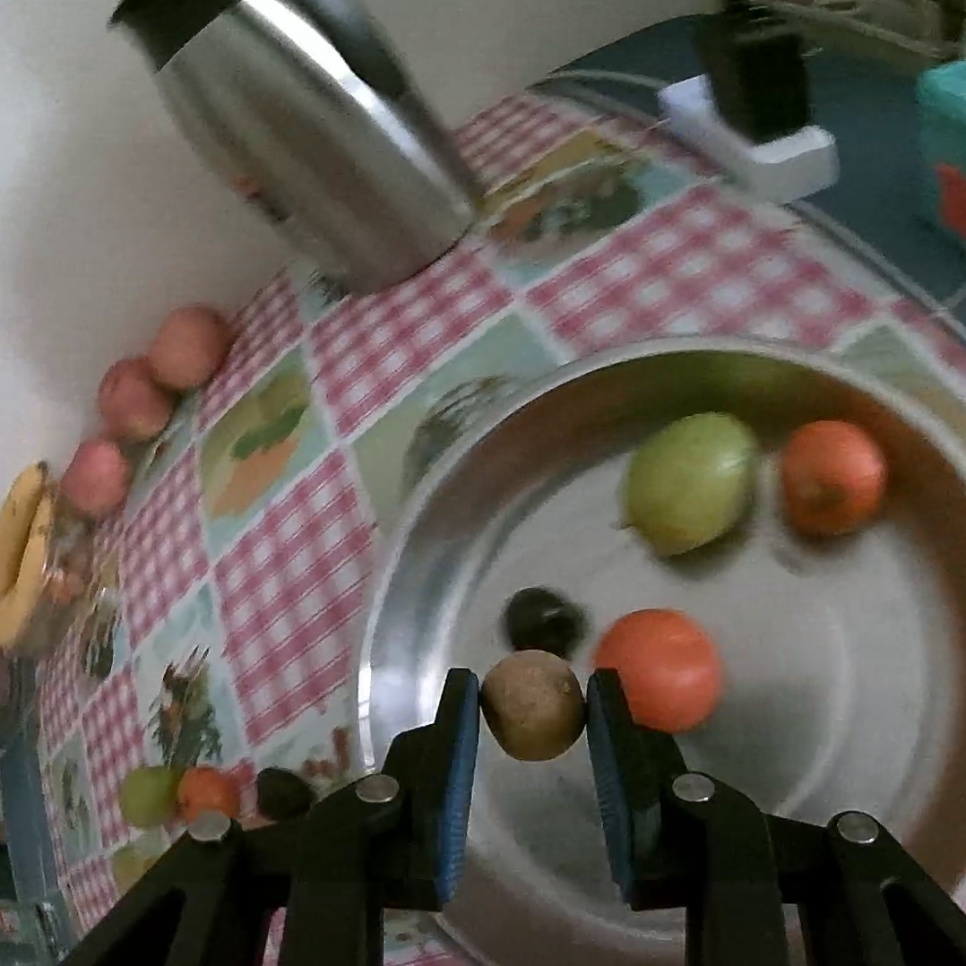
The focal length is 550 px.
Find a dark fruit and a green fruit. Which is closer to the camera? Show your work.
Dark fruit: at (543, 619), depth ≈ 19.0 cm
Green fruit: at (691, 482), depth ≈ 16.6 cm
Compare the depths: 16.6 < 19.0
Answer: green fruit
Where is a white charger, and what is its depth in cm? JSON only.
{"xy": [786, 165], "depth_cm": 20.1}
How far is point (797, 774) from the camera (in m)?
0.154
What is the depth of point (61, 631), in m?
0.421
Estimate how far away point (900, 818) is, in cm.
13.0
